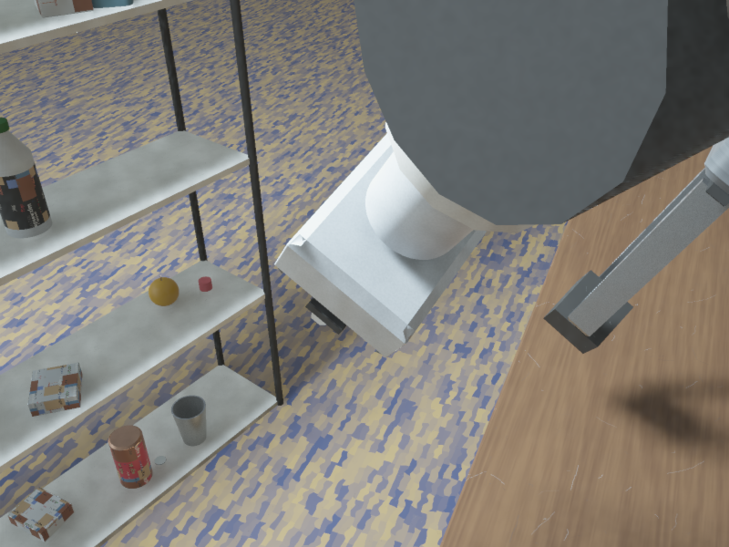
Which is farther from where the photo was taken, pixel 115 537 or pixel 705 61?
pixel 115 537

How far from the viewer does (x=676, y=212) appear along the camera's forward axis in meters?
0.41

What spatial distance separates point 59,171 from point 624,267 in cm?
263.5

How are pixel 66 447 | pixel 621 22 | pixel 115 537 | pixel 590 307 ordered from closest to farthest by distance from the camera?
pixel 621 22, pixel 590 307, pixel 115 537, pixel 66 447

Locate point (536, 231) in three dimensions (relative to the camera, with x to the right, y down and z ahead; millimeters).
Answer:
(540, -133, 2316)

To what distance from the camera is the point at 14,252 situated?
110.0cm

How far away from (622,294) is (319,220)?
0.24m

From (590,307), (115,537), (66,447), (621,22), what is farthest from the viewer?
(66,447)

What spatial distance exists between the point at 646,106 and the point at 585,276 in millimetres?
354

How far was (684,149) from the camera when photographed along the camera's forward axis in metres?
0.15

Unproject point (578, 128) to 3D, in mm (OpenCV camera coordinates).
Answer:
(43, -29, 148)

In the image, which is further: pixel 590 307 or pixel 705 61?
pixel 590 307

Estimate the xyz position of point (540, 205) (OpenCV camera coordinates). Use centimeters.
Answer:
(3.9, -1.5, 16.3)

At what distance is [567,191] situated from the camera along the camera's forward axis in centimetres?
15.6

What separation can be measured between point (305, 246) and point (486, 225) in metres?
0.08

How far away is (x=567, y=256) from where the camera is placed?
27.16 inches

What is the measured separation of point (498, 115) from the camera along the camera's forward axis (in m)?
0.16

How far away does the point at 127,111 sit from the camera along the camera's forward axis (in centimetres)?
317.3

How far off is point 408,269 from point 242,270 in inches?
75.40

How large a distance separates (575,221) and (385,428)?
1.00m

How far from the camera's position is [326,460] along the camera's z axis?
156.8 centimetres

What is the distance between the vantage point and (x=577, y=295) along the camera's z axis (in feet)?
1.55
